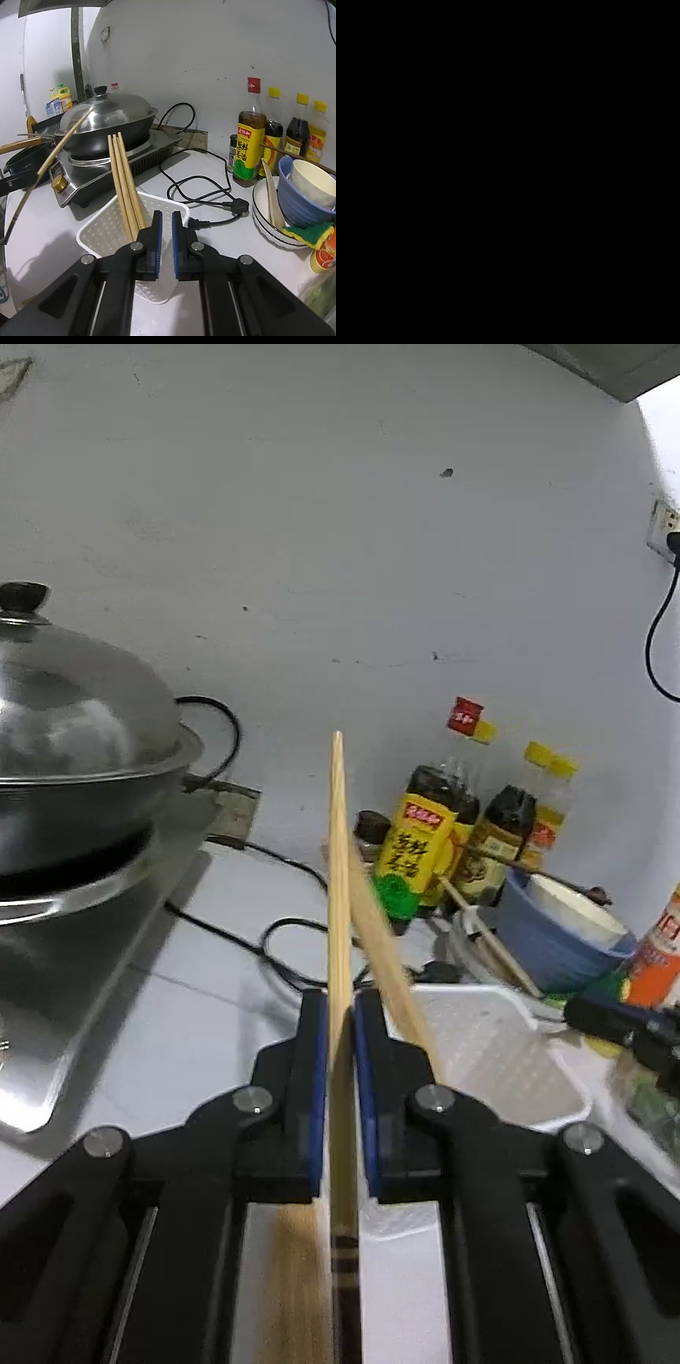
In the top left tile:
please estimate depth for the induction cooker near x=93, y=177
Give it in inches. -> 12.4 inches.
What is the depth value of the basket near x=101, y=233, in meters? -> 0.175 meters.
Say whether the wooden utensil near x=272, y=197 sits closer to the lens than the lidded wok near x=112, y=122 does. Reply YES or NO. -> YES.
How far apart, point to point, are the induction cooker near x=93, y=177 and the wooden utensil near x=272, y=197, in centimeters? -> 36.2 centimeters.
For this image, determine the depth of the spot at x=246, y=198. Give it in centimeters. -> 33.7 centimeters.
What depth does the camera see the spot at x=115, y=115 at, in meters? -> 0.345 meters.
